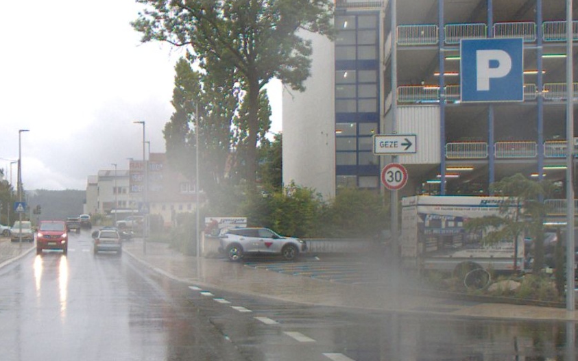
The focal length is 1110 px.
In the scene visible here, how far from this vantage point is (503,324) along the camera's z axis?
23924 millimetres

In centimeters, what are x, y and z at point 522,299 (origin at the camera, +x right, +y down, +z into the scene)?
(476, 234, 2345)

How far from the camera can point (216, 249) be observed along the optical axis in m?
58.3

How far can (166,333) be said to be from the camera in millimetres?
69218

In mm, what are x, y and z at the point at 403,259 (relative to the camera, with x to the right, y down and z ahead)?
(2826, 1880, 28079)

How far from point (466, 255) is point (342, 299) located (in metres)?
3.36

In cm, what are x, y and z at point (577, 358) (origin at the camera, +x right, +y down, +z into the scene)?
(573, 341, 2287)

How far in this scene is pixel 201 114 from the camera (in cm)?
7189

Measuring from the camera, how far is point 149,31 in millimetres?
59754

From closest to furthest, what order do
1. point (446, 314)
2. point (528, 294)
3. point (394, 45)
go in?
point (446, 314) < point (528, 294) < point (394, 45)

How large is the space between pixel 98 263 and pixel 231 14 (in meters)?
17.8

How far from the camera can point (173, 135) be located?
71232mm

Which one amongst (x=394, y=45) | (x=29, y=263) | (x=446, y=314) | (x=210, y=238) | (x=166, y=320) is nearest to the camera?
(x=446, y=314)

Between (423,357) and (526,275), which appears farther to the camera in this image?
(423,357)

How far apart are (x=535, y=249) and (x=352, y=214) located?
107 ft

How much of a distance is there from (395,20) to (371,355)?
39218 mm

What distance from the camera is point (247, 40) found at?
58.8 metres

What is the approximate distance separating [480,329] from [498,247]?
250cm

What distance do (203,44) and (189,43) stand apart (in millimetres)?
1460

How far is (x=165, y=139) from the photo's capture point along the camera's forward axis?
72276 millimetres

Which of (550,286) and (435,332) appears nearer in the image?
(550,286)

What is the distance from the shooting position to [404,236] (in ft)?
91.7

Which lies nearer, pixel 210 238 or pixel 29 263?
pixel 210 238
